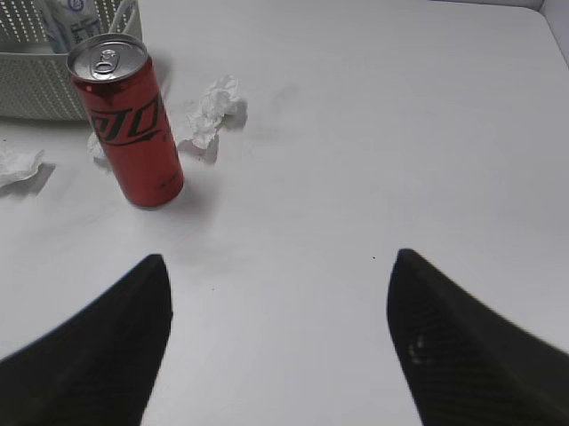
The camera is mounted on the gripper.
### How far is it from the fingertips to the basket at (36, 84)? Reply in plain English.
Distance is 14.8 inches.

